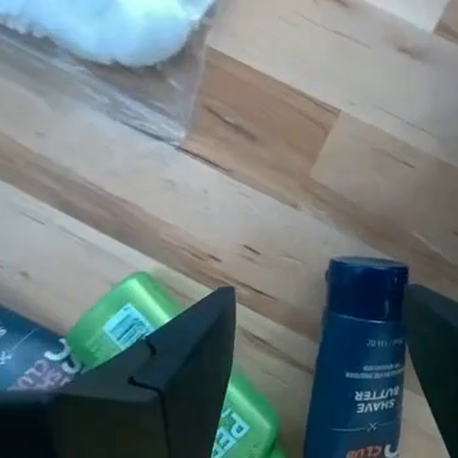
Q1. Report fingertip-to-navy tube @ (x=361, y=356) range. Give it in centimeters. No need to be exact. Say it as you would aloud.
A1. four centimetres

